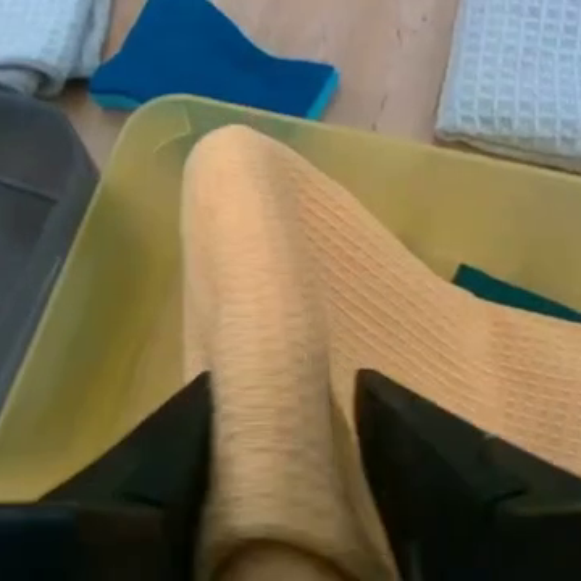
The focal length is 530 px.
[request] Is the orange cloth @ (394, 326) less than 3.2 cm away from the gripper tips or not? Answer yes or no.
[reply] no
[request] Looking at the gripper, is the dark teal cloth @ (523, 299) off to its left or its right?
[reply] right
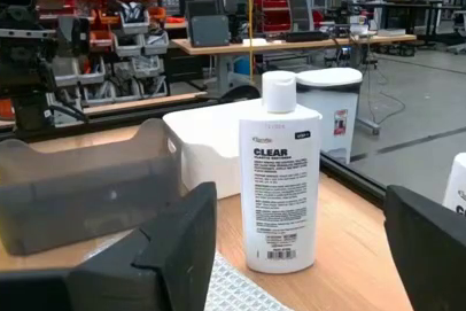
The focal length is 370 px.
[request] Is the bottle less than 10 cm away from the gripper tips or not? Answer yes or no.
[reply] no
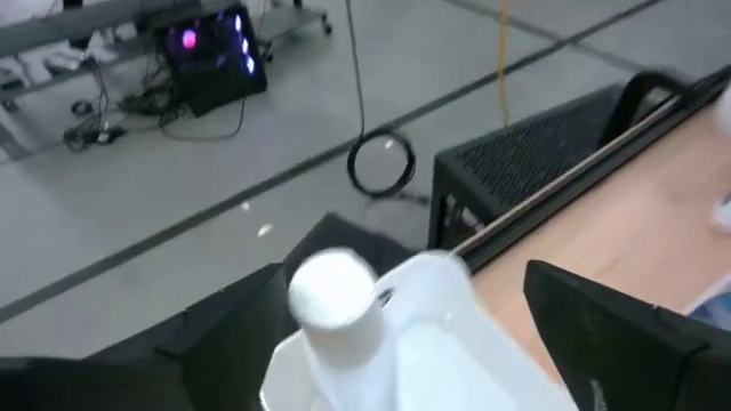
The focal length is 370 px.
[request] Is the white bottle @ (332, 290) less than 5 cm away from the gripper tips or not? Answer yes or no.
[reply] yes
